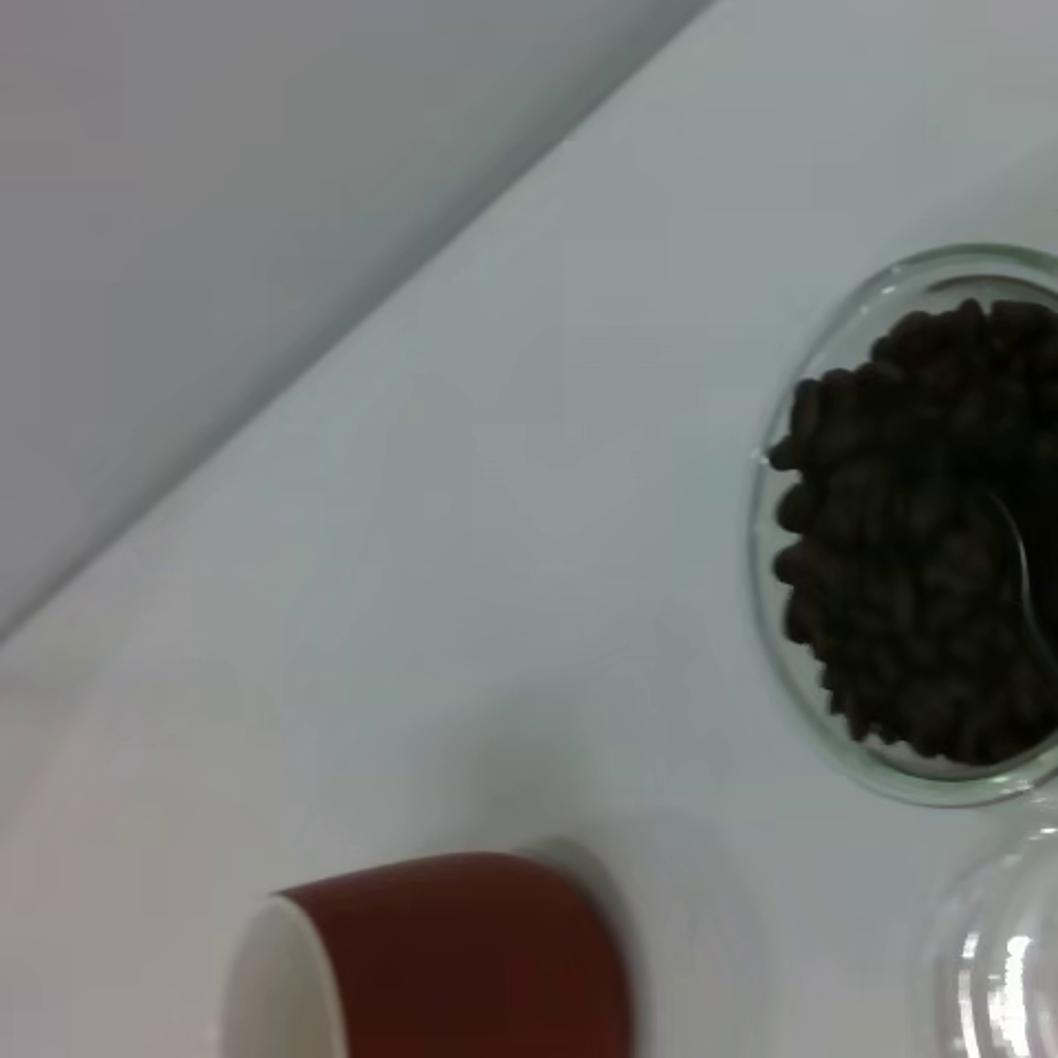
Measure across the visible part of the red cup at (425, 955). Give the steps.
True size ≈ 10.3 cm
Endpoints: (236, 955), (618, 955)
Apparent size = 618 − 236 = 382 px
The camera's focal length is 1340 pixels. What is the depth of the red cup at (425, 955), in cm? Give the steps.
Depth = focal length × true size / apparent size = 1340 × 10.3 / 382 = 36.1 cm
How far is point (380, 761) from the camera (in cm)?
48.8
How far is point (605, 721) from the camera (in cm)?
39.0
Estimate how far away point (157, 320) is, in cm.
53.5
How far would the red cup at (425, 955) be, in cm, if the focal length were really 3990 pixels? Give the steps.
Depth = focal length × true size / apparent size = 3990 × 10.3 / 382 = 107.6 cm
